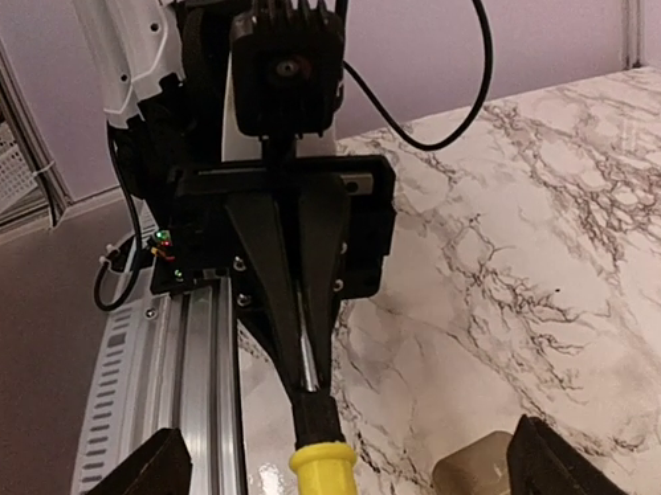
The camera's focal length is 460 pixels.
Input: Looking at this frame, how far are the fingertips from the yellow handle at <322, 466>? Round it.
Output: Roughly 2 centimetres.
